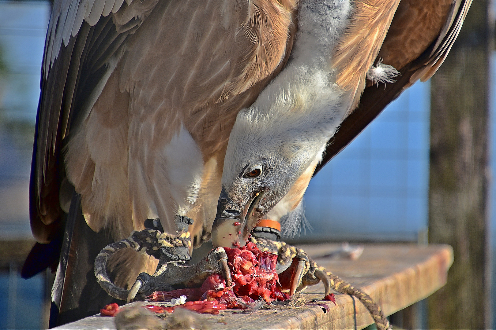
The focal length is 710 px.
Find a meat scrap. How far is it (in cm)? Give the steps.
Location: (236, 294)
Opposite edges: (146, 307), (275, 269)
Size in the image = sqrt((275 - 146)^2 + (307 - 269)^2) = 134 px
Actual size: about 13.5 cm
Depth = focal length * actual size / size in the image = 710 * 13.5 / 134 = 71.5 cm
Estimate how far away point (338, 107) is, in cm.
79.9
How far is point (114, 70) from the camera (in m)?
0.85
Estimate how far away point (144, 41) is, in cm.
82.0
